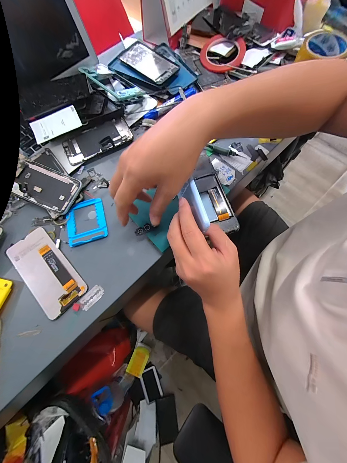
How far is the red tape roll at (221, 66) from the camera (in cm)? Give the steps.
Endpoints: (199, 54), (245, 54)
Physical size ≈ 11.3 cm
Size in the image = 245 - 199 = 46 px
Focal length ≈ 170 px
Distance from the camera = focal length * physical size / size in the image = 170 * 11.3 / 46 = 41.8 cm
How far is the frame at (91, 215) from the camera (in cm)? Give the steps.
Endpoints: (81, 201), (89, 242)
Physical size ≈ 7.7 cm
Size in the image = sqrt((89 - 81)^2 + (242 - 201)^2) = 42 px
Distance from the camera = focal length * physical size / size in the image = 170 * 7.7 / 42 = 31.2 cm
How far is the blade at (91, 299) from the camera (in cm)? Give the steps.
Endpoints: (81, 308), (102, 287)
Physical size ≈ 4.8 cm
Size in the image = sqrt((102 - 81)^2 + (308 - 287)^2) = 30 px
Distance from the camera = focal length * physical size / size in the image = 170 * 4.8 / 30 = 27.2 cm
